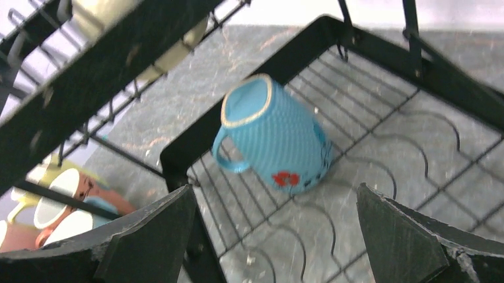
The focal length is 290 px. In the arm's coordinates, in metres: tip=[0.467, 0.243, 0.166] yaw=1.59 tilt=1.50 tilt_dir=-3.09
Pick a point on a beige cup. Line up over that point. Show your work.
Beige cup: at (45, 173)
Spot straight below the gripper: (346, 260)
Gap right in the picture ~ -0.395 m
Gap up in the picture ~ 0.146 m
Picture right, in the arm's axes = (cos(yaw), sin(yaw)) = (cos(1.59), sin(1.59)) = (-0.019, 1.000)
Picture up, in the arm's axes = (-sin(yaw), cos(yaw)) = (-1.000, -0.019)
Move = gap right * picture right + gap up * picture up = -0.395 * (-0.019, 1.000) + 0.146 * (-1.000, -0.019) = (-0.138, -0.398) m
Goal = tip + move = (0.467, 0.243) + (-0.138, -0.398) = (0.329, -0.155) m
Distance to move = sqrt((-0.138)**2 + (-0.398)**2) = 0.421 m
Lined up already (within 0.02 m)? 0.421 >= 0.02, so no
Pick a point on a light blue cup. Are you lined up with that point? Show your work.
Light blue cup: at (272, 128)
Spot straight below the gripper: (346, 260)
Gap right in the picture ~ -0.023 m
Gap up in the picture ~ 0.083 m
Picture right, in the arm's axes = (cos(yaw), sin(yaw)) = (cos(1.59), sin(1.59)) = (-0.019, 1.000)
Picture up, in the arm's axes = (-sin(yaw), cos(yaw)) = (-1.000, -0.019)
Move = gap right * picture right + gap up * picture up = -0.023 * (-0.019, 1.000) + 0.083 * (-1.000, -0.019) = (-0.083, -0.025) m
Goal = tip + move = (0.467, 0.243) + (-0.083, -0.025) = (0.384, 0.218) m
Distance to move = sqrt((-0.083)**2 + (-0.025)**2) = 0.087 m
Lined up (within 0.02 m)? 0.087 >= 0.02, so no
